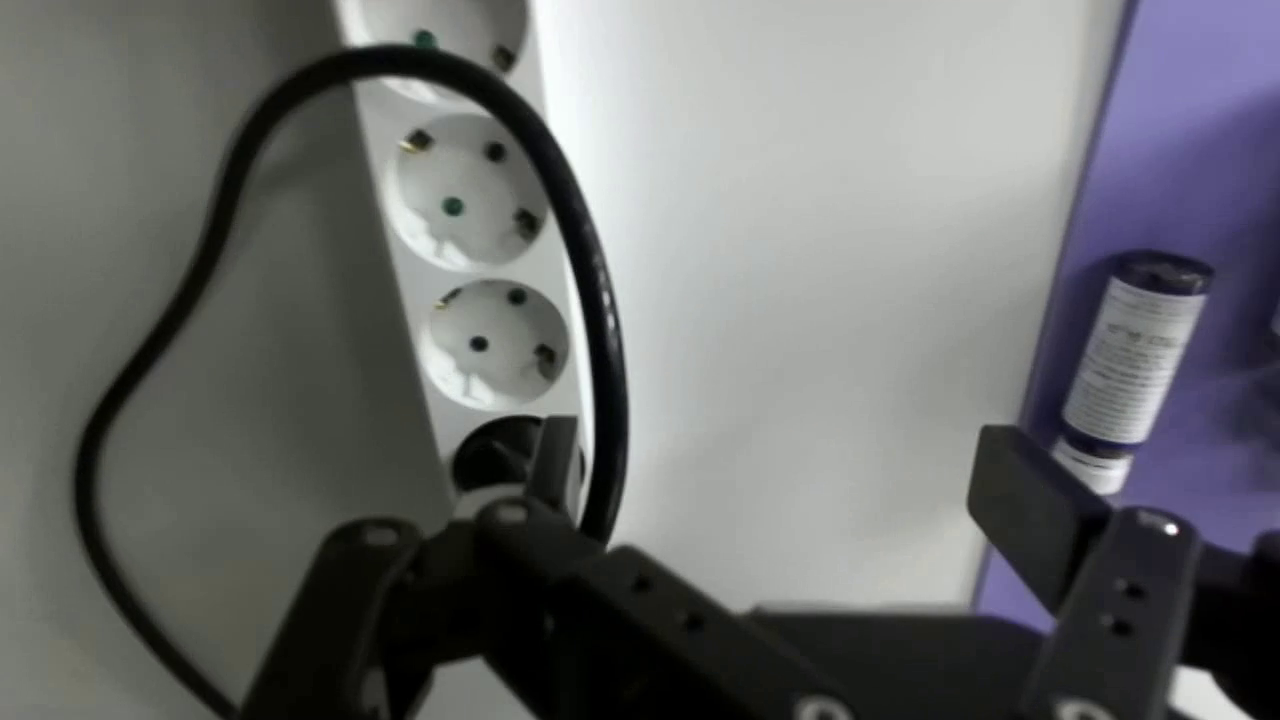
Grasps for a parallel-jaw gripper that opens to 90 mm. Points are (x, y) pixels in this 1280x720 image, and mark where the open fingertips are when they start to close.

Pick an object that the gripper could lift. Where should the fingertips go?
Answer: [[1038, 360], [1177, 373]]

